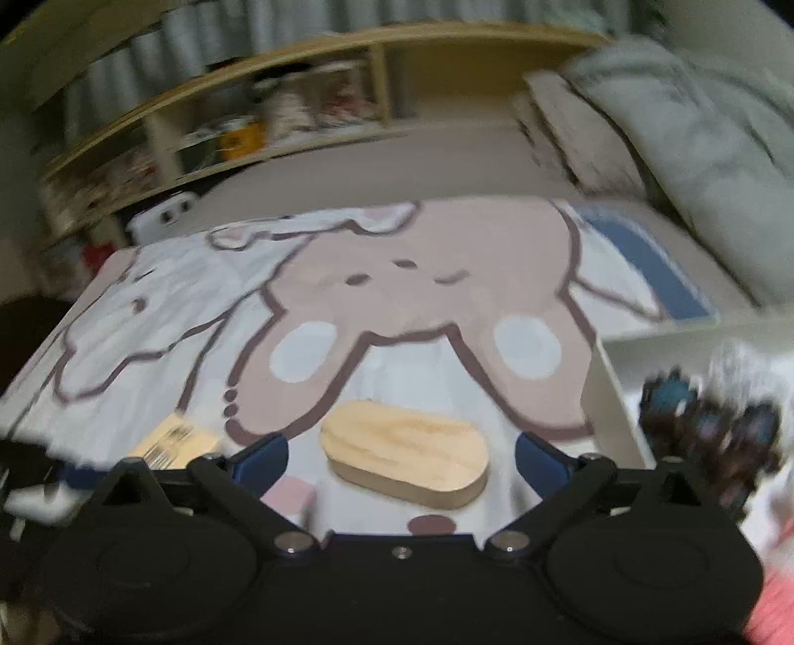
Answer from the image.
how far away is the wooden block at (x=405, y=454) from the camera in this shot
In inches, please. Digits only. 7.0
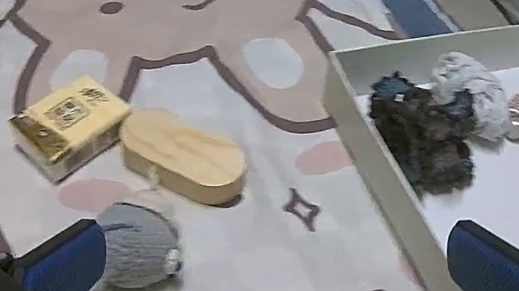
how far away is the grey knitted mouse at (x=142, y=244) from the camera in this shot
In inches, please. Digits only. 10.4
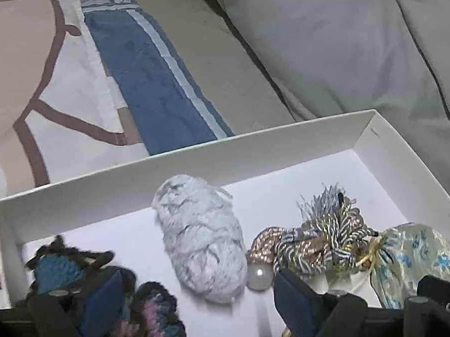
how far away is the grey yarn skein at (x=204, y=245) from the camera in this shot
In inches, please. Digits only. 7.9
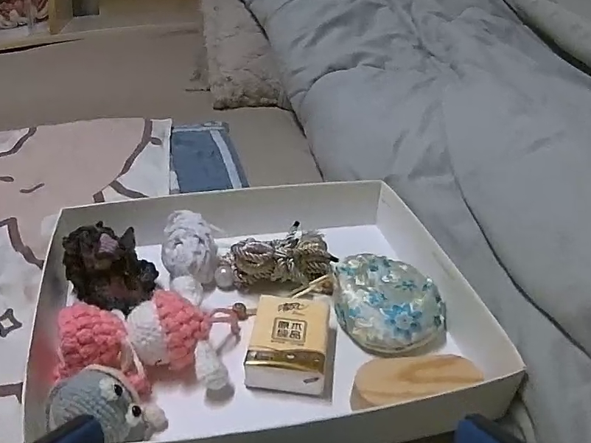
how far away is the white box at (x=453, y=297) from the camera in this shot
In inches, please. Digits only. 16.5
